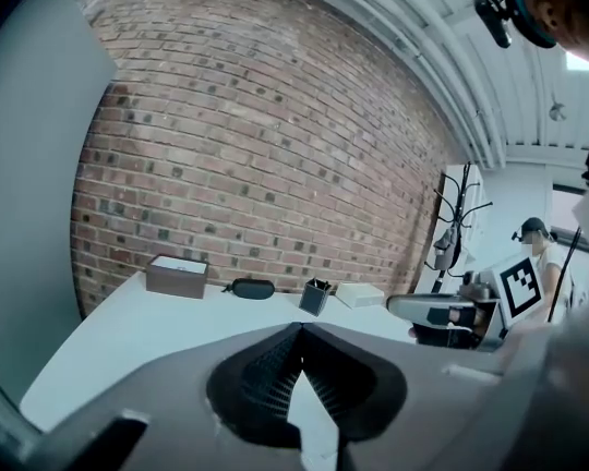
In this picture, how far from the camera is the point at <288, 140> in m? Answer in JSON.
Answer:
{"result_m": 0.636}
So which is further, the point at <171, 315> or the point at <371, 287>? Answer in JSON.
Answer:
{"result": "point at <371, 287>"}
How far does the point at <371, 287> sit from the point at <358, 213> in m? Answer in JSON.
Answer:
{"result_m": 0.444}
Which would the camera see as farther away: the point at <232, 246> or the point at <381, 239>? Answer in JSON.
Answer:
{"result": "point at <381, 239>"}
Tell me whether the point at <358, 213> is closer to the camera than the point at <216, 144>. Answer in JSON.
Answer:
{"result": false}
